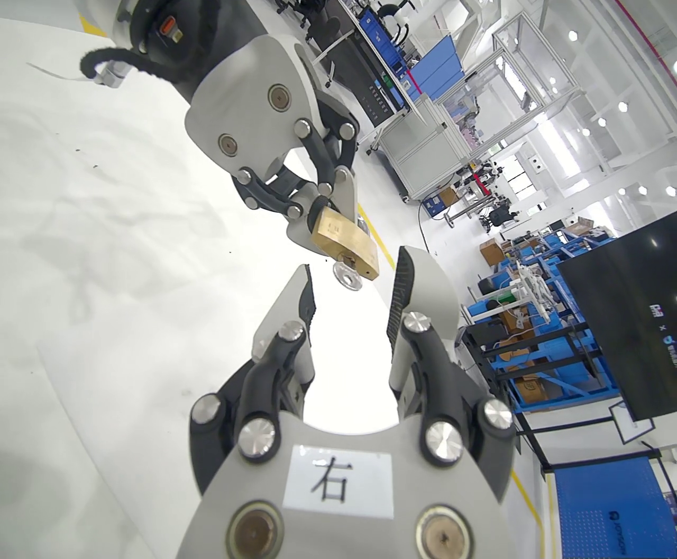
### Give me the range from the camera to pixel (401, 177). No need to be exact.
342 centimeters

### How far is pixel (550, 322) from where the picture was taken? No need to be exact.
255 centimeters

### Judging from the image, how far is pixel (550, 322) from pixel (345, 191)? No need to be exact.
327 centimeters

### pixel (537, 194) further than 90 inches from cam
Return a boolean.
True

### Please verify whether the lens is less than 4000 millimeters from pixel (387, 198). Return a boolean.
True

